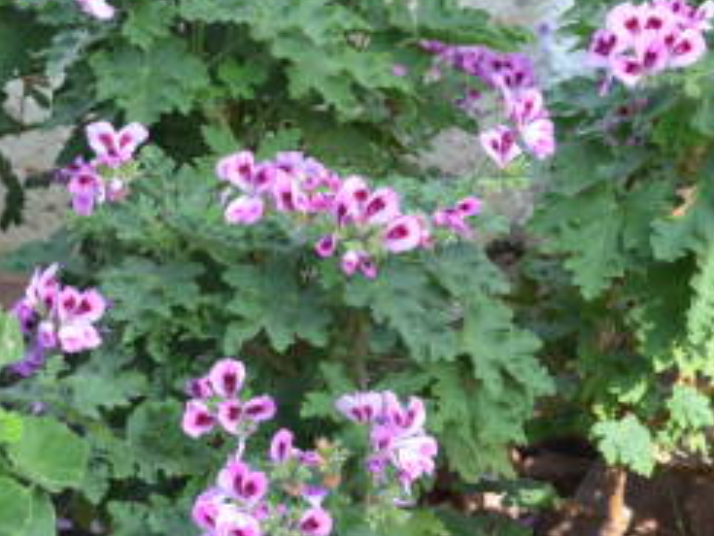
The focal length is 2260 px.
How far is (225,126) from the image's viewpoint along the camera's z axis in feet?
10.2

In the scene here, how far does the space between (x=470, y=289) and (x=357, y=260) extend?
8.5 inches

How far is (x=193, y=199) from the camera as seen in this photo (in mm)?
2759

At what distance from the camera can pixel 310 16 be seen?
298cm

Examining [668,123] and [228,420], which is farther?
[668,123]

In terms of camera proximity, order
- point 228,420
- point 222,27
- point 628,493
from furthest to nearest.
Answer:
point 628,493
point 222,27
point 228,420

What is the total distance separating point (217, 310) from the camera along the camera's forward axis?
2831 millimetres

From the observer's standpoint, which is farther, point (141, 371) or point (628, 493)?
point (628, 493)

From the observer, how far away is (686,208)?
3205 millimetres

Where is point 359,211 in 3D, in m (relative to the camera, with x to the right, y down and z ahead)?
(0.00, -0.07, 2.62)

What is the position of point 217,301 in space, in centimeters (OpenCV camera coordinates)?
(-17, 4, 276)

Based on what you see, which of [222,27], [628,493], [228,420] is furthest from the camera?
[628,493]

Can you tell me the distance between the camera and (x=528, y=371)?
9.47 feet

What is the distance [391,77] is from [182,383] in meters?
0.59

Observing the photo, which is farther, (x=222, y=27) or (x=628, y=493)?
(x=628, y=493)

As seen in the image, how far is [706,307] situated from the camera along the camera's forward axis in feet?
10.3

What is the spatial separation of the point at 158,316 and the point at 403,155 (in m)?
0.91

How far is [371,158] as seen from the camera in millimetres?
3264

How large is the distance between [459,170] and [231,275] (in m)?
1.82

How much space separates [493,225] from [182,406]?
440 millimetres

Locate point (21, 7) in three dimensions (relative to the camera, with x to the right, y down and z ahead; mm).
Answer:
(-465, -362, 3103)

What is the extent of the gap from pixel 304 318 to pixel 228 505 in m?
0.30

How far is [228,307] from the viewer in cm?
271
